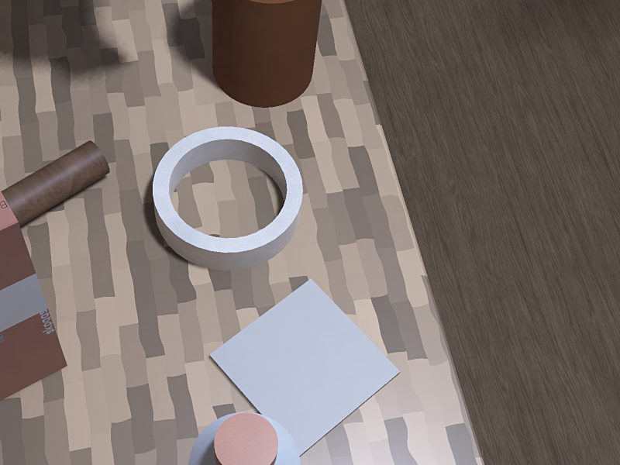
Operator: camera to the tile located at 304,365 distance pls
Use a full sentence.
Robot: The tile located at 304,365 sits 0.600 m from the camera.
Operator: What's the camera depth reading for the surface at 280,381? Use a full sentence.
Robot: The photo places the surface at 280,381 at a depth of 0.594 m.
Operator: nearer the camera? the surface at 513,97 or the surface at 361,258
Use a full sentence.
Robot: Of the surface at 361,258 and the surface at 513,97, the one nearer the lens is the surface at 361,258.
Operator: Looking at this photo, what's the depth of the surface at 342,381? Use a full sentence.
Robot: The photo places the surface at 342,381 at a depth of 0.597 m.
